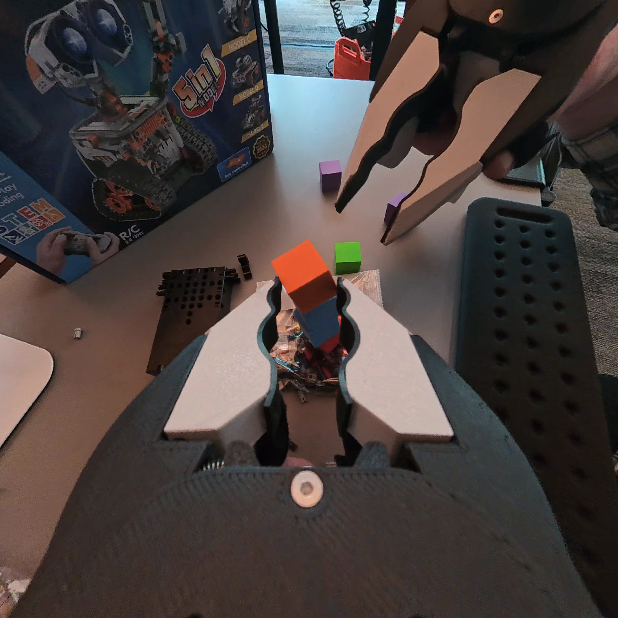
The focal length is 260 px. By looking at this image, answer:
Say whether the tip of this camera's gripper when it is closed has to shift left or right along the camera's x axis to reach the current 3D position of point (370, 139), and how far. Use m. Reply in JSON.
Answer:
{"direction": "right", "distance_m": 0.039}

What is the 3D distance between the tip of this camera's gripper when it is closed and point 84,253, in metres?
0.28

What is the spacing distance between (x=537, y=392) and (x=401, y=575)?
0.22m

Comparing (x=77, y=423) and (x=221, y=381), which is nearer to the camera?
(x=221, y=381)

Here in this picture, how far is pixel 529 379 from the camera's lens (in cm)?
19.7

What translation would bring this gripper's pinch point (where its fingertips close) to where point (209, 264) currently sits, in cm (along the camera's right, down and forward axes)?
(-11.3, -3.5, 14.2)

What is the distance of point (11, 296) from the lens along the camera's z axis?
0.29 metres

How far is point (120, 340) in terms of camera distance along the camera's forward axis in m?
0.26

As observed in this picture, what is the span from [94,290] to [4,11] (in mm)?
213

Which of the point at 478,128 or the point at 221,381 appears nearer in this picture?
the point at 221,381

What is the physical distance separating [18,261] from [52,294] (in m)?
0.05

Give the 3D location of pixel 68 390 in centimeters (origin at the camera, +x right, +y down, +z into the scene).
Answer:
(-21.9, 7.5, 23.6)

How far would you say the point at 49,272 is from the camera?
270mm

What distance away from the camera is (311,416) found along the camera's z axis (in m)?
0.21

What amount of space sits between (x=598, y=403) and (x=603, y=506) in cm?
6.6

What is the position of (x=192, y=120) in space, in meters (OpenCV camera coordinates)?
(-0.121, -0.197, 0.271)

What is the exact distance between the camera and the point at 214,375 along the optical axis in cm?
7.8

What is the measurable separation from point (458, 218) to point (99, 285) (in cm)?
41.6

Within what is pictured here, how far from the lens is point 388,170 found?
34.8 centimetres

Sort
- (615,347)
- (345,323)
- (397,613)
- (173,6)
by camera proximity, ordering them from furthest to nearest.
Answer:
(615,347) → (173,6) → (345,323) → (397,613)

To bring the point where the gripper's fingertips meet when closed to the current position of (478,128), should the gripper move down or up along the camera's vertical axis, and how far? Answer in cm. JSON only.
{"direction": "up", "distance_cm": 7.8}

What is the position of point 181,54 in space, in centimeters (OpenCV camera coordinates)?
(-11.3, -22.6, 23.0)

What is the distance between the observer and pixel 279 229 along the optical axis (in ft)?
1.02

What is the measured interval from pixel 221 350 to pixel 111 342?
0.781 ft

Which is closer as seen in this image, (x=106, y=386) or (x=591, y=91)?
(x=591, y=91)

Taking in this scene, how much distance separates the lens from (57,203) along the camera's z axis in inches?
9.32

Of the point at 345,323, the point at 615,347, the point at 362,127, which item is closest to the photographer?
the point at 345,323
